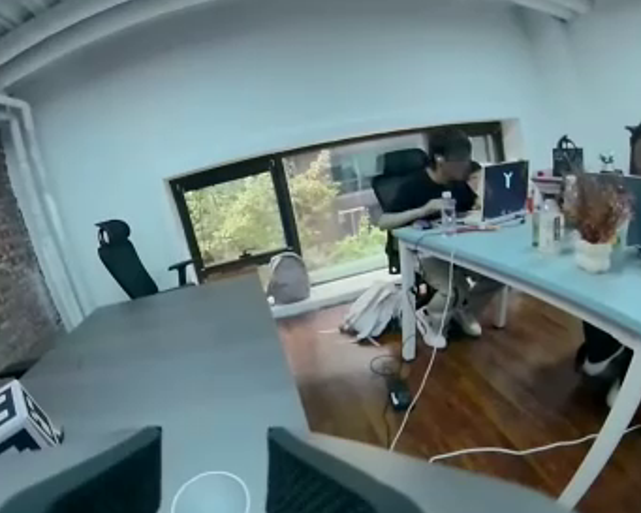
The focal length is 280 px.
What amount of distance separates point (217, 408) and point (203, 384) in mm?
85

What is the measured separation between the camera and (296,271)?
2.375m

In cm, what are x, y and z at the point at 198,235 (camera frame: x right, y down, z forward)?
(-101.1, -19.2, 224.2)

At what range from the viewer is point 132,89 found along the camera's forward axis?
1.690 metres

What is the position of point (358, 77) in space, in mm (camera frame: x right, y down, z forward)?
(386, -1468, 2299)

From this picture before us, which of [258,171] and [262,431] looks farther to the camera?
[258,171]

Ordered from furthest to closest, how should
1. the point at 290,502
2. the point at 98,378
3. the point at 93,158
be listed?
the point at 93,158 > the point at 98,378 > the point at 290,502

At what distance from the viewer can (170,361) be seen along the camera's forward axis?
22.71 inches

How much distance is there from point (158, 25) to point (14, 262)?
2233mm

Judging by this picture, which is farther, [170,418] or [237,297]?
[237,297]

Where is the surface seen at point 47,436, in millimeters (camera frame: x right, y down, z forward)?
(-217, 155, 134)

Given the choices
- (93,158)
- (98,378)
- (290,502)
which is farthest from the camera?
(93,158)

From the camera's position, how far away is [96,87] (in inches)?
62.02

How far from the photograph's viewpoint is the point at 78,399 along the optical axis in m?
0.425

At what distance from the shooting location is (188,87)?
6.068 ft

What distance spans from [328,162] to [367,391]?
6.068 ft

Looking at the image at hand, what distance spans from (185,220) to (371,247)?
1.727 m

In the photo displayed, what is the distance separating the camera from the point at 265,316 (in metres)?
0.772

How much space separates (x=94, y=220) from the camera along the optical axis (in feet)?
5.764

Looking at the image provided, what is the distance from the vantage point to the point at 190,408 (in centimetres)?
42.5

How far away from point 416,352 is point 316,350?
620 mm

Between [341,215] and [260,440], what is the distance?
2.404m

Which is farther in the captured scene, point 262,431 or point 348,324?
point 348,324
